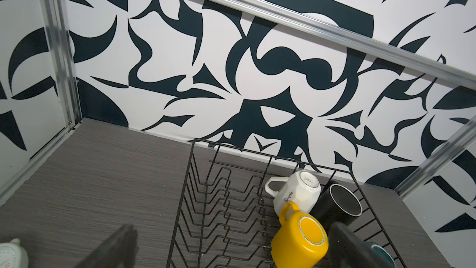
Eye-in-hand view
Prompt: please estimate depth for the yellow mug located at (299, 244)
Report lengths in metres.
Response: 0.35 m

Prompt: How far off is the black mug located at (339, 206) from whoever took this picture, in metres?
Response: 0.45 m

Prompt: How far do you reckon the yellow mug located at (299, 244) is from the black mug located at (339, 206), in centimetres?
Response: 15 cm

